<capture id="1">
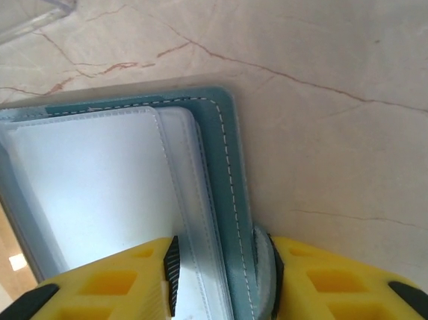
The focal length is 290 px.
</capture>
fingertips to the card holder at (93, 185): 46mm
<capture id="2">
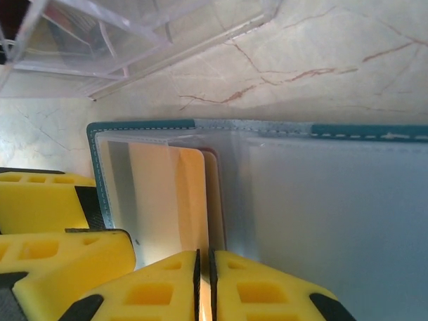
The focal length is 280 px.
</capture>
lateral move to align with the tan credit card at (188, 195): 5mm to the left
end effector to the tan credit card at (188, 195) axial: 14mm
